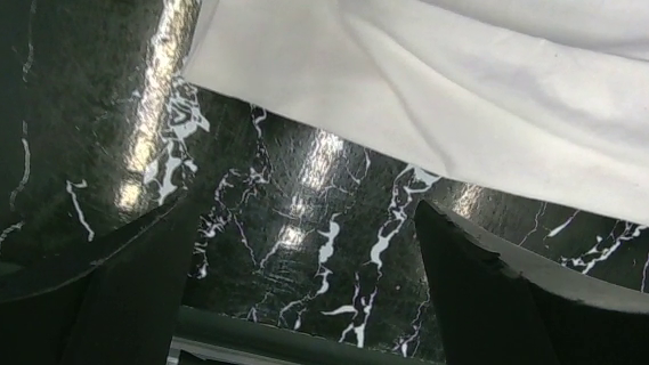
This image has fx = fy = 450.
Operator: Fingertips: closer than 20 centimetres to the white cloth near (473, 27)?
A. Yes
B. No
Robot: A. Yes
